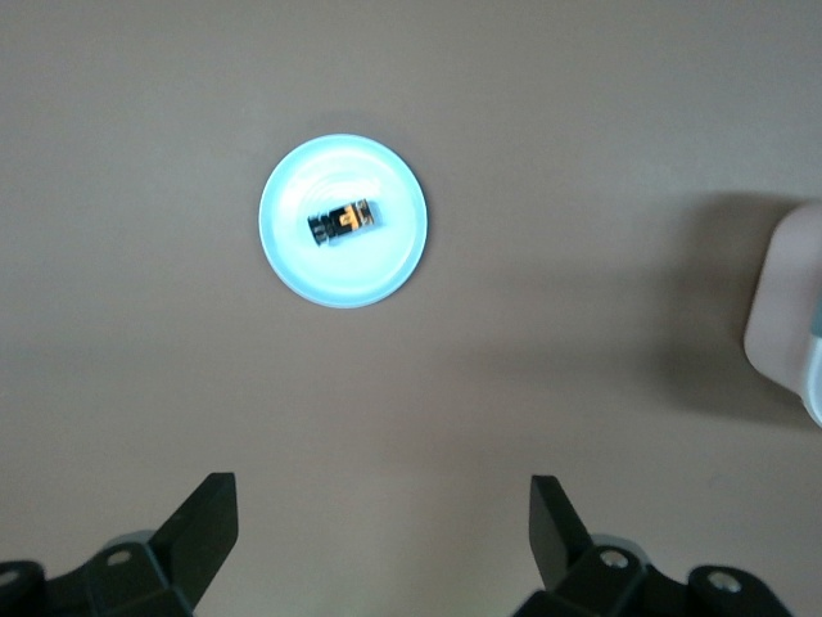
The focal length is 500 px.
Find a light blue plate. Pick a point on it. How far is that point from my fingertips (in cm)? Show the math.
Where the fingertips would meet: at (383, 502), depth ≈ 16.4 cm
Light blue plate: at (335, 170), depth ≈ 54.3 cm
Ahead = object depth - fingertip depth = 54.3 - 16.4 = 37.9 cm
Right of the fingertips ≈ -7.6 cm
Down from the fingertips ≈ -21.9 cm
Total distance = sqrt(ahead^2 + right^2 + down^2) = sqrt(37.9^2 + (-7.6)^2 + (-21.9)^2) = 44.4 cm
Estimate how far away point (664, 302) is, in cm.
56.3
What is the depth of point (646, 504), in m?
0.607
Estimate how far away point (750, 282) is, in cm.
55.5
